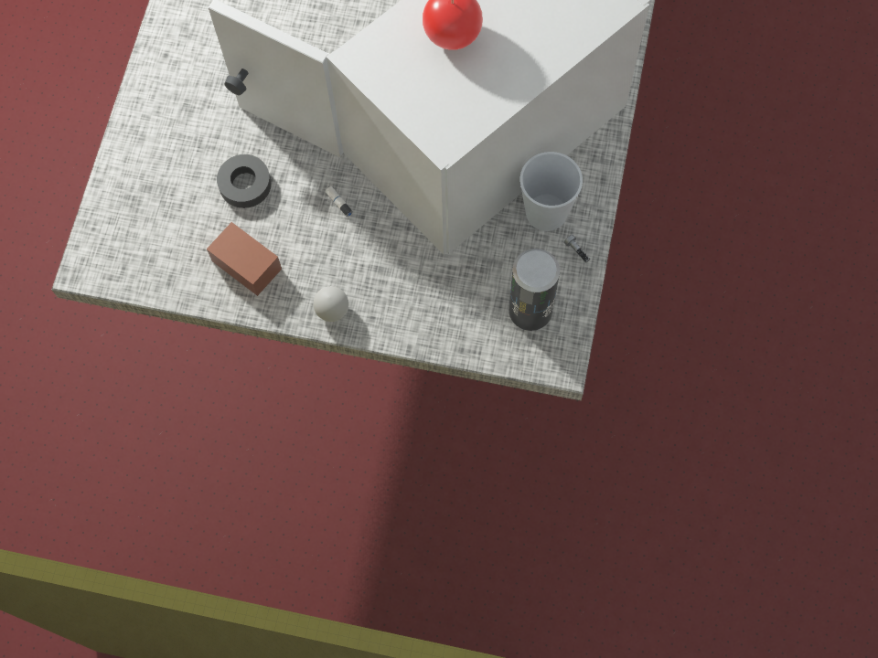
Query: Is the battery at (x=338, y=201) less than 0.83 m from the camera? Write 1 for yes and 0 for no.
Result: 0
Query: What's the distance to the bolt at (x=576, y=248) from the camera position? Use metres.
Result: 1.60
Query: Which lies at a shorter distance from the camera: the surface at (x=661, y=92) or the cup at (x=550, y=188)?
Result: cup at (x=550, y=188)
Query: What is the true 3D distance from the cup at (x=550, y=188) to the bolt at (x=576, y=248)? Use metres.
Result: 0.08
